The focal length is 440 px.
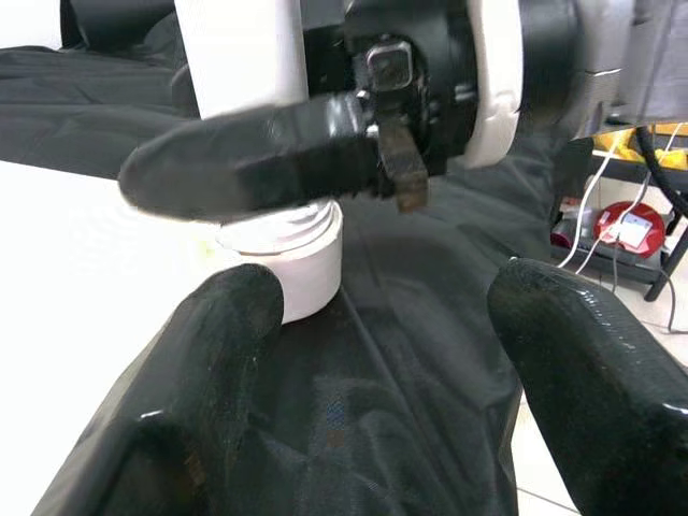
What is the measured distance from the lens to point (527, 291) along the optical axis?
0.276 ft

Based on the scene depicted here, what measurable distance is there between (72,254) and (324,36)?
0.433ft

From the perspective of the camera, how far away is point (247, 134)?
98 mm

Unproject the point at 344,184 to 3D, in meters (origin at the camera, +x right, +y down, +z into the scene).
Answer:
(-0.002, -0.017, 0.107)

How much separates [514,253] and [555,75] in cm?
10.4

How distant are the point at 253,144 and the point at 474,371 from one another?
0.341ft

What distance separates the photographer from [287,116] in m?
0.10

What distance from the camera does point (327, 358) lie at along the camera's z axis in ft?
0.49

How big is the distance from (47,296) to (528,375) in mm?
161

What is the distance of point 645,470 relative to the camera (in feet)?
0.19

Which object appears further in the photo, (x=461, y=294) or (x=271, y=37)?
(x=461, y=294)

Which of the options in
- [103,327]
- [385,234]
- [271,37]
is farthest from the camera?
[385,234]

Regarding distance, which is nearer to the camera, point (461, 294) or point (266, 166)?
point (266, 166)

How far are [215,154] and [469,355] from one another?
0.11 metres

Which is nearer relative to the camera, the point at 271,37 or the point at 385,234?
the point at 271,37

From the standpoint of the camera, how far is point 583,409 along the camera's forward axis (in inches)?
2.59

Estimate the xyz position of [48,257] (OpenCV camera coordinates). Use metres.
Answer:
(-0.119, 0.001, 0.170)

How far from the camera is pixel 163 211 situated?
11.0 centimetres

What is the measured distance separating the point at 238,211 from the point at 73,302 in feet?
0.29

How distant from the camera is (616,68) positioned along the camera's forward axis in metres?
0.11

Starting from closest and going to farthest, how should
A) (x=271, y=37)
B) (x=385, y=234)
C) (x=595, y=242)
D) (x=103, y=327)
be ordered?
(x=271, y=37), (x=103, y=327), (x=385, y=234), (x=595, y=242)

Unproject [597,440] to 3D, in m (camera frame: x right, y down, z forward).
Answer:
(0.036, 0.027, 0.063)

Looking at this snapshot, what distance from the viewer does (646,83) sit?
11.5cm
